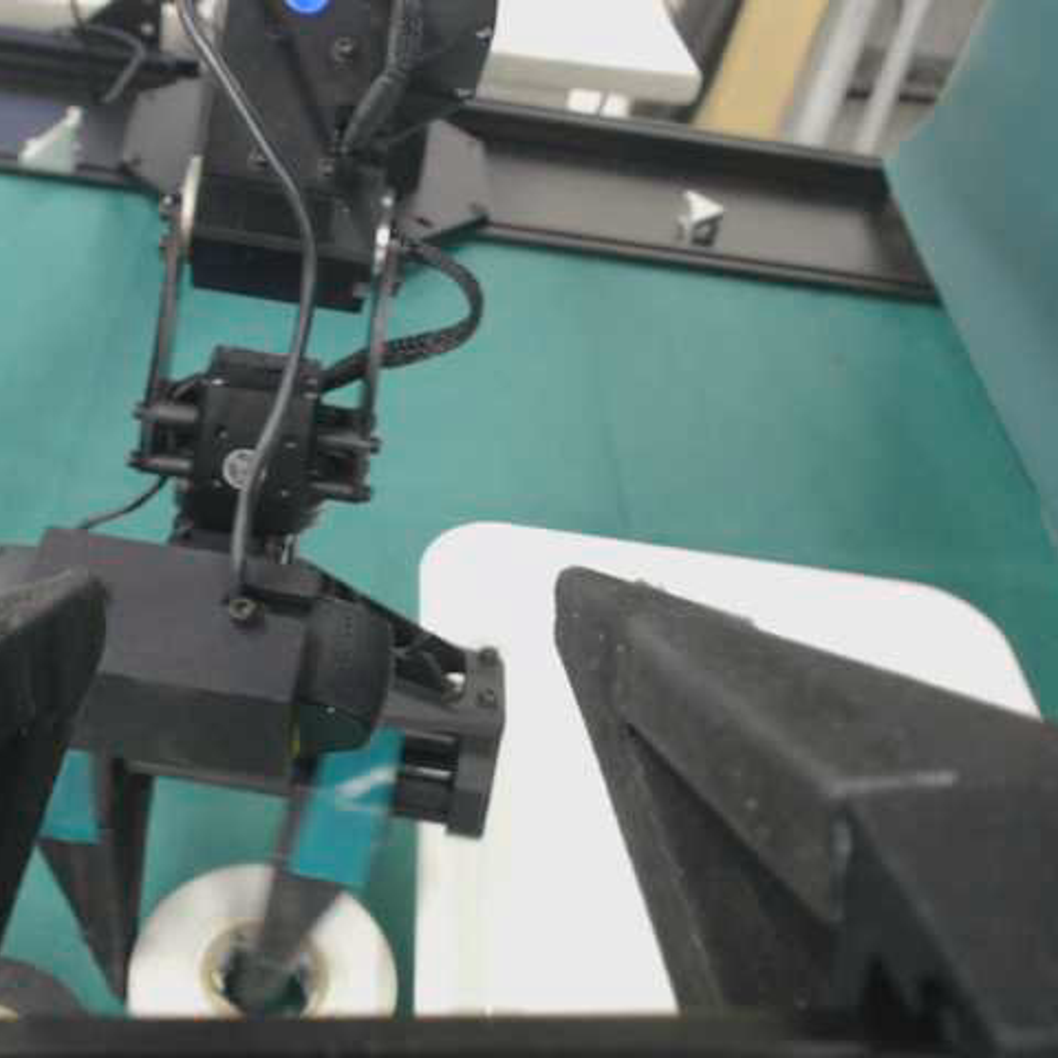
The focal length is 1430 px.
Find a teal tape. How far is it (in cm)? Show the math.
Pixel: (353, 794)
Edges: (310, 792), (389, 815)
Apparent size = √((389 − 310)² + (815 − 792)²) = 82 px
True size ≈ 1.8 cm
Distance = focal length × true size ÷ apparent size = 1430 × 1.8 ÷ 82 = 31.4 cm
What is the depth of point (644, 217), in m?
0.823
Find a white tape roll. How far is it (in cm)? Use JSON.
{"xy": [197, 926], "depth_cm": 37.1}
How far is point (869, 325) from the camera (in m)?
0.781
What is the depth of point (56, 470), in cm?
57.5
